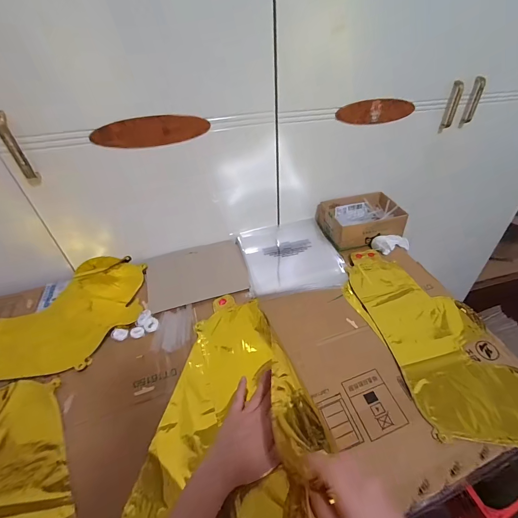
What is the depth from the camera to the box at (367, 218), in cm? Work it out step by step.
Edges: (321, 230), (406, 212)
Actual size parallel to the image plane ~ 21.8 cm
Size in the image = sqrt((406 - 321)**2 + (230 - 212)**2) = 87 px
Focal length ~ 300 px
Distance = focal length * actual size / size in the image = 300 * 21.8 / 87 = 75.2 cm
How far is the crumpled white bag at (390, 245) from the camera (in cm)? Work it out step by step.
Edges: (370, 245), (409, 244)
Actual size parallel to the image plane ~ 9.5 cm
Size in the image = sqrt((409 - 370)**2 + (245 - 244)**2) = 39 px
Distance = focal length * actual size / size in the image = 300 * 9.5 / 39 = 73.1 cm
